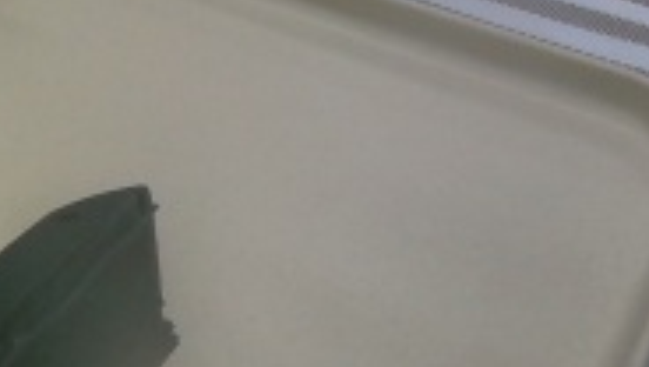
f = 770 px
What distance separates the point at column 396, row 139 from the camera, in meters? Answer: ~0.200 meters
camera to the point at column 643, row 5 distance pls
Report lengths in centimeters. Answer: ~23.7 centimeters
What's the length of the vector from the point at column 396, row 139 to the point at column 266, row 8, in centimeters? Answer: ~7.4 centimeters
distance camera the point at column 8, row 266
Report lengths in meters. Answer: ~0.078 meters
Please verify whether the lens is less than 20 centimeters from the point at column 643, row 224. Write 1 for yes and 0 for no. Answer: 1
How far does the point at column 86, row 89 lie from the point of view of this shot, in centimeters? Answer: ~22.7 centimeters
